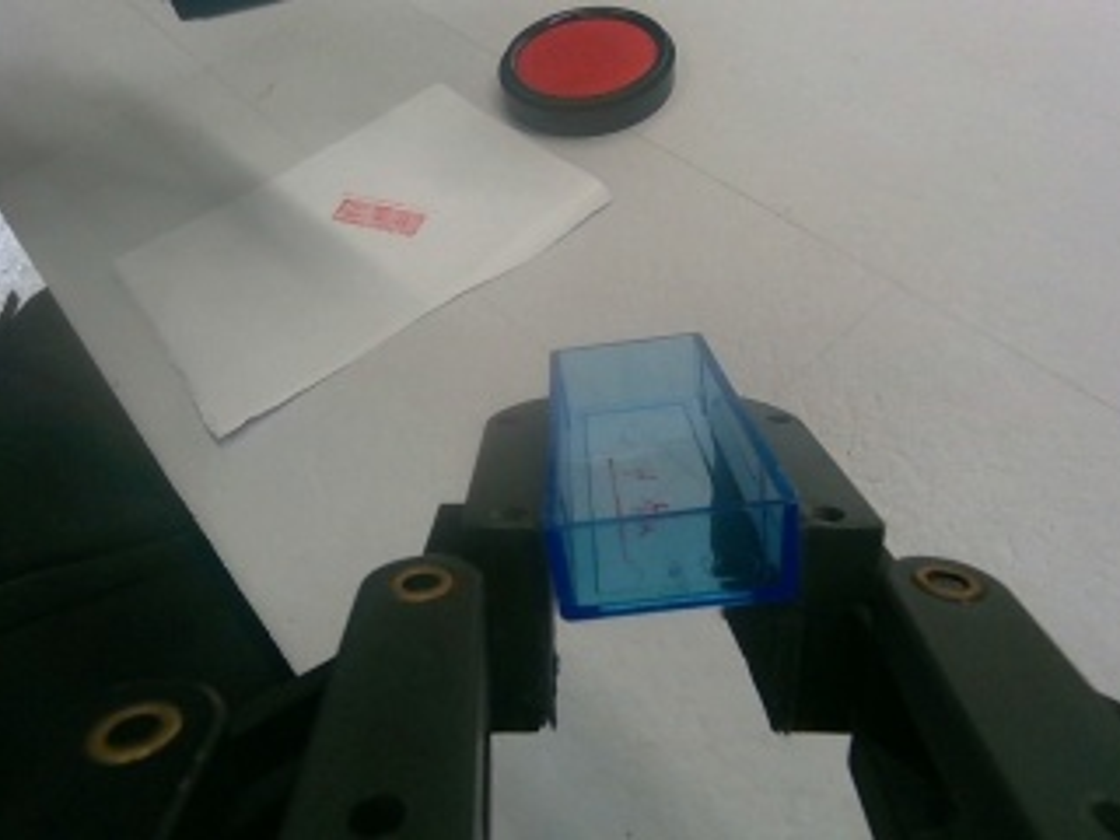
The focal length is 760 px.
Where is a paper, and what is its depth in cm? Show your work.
Location: (432, 201)
Endpoints: (168, 350), (528, 140)
Size in the image = √((528 - 168)² + (350 - 140)²) = 417 px
Physical size ≈ 14.9 cm
Distance = focal length · physical size / size in the image = 760 · 14.9 / 417 = 27.2 cm
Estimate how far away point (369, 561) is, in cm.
20.2
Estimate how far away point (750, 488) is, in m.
0.082
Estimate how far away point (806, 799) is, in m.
0.158
